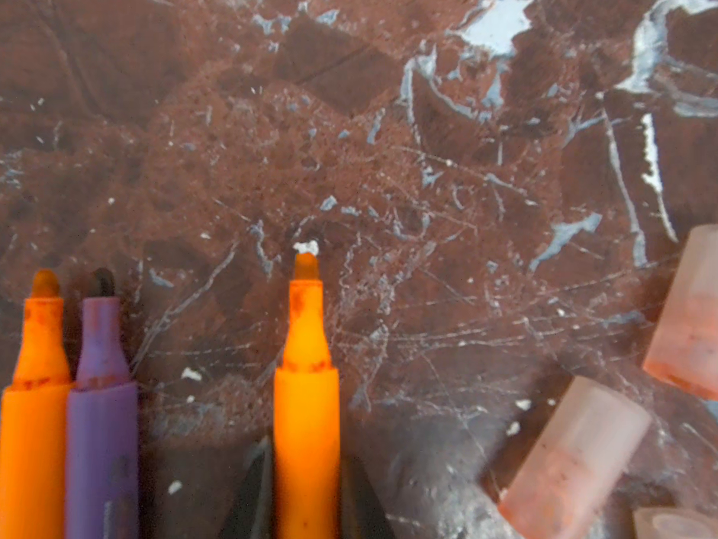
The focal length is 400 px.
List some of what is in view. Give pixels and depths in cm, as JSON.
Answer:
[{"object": "purple pen", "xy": [102, 454], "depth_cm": 8.4}]

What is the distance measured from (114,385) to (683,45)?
0.548 feet

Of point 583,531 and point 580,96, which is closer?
point 583,531

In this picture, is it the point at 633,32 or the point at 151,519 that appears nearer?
the point at 151,519

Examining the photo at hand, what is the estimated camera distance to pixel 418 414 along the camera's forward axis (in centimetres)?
10.3

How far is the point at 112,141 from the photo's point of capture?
10.1 centimetres

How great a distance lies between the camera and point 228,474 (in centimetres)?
9.8

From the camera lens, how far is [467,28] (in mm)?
112

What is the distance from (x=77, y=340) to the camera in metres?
0.096

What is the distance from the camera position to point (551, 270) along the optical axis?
109 millimetres

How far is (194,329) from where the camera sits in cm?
9.9

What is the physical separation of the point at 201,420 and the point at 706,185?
0.141 meters

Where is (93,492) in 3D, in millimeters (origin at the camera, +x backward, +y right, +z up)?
(-83, -59, -46)

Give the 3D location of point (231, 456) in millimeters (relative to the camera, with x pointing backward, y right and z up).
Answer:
(-98, -33, -44)

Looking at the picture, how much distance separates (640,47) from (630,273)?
0.057 m

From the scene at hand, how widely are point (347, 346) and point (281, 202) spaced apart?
3.9 cm

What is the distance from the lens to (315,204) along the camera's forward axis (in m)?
0.105
